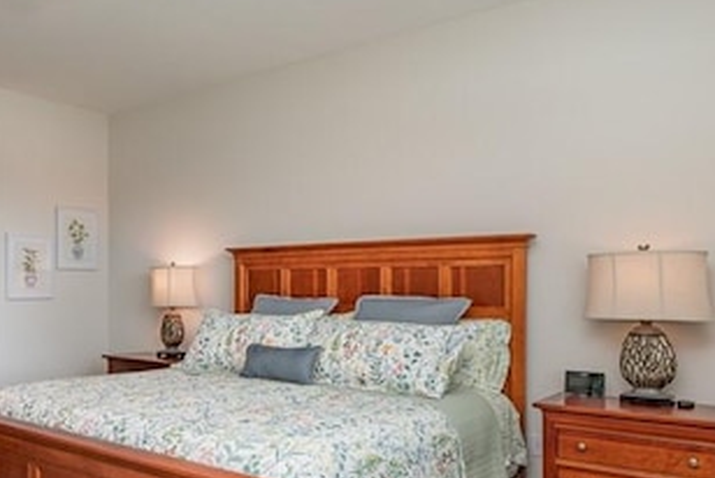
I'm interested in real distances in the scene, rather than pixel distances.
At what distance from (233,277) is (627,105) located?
2.66m

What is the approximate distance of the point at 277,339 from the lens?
11.7 ft

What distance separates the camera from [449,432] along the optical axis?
2787 mm

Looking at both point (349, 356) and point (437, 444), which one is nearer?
point (437, 444)

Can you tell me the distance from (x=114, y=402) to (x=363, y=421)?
1.02 m

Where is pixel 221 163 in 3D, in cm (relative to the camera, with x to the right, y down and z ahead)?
(-101, -55, 497)

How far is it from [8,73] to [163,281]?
5.94 feet

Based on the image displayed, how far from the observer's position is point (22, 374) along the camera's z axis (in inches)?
191

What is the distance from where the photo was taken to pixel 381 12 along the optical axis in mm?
3896

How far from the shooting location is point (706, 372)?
10.8ft

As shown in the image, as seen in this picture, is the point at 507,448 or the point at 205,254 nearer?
the point at 507,448

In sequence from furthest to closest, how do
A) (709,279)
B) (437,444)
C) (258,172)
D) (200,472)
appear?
(258,172)
(709,279)
(437,444)
(200,472)

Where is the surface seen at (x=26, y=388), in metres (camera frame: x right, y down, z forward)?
(-1.50, 0.68, 2.88)

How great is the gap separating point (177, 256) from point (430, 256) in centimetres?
215

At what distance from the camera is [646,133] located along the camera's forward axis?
11.5ft

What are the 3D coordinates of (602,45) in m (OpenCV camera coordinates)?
(1.15, -0.93, 3.64)

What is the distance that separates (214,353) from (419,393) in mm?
1221

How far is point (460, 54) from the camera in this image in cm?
401

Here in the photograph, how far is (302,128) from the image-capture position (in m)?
4.60

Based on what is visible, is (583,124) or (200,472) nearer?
(200,472)

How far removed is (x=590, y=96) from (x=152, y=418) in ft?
8.60

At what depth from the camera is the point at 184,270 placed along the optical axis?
485cm

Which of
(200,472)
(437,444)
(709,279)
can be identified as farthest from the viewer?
(709,279)
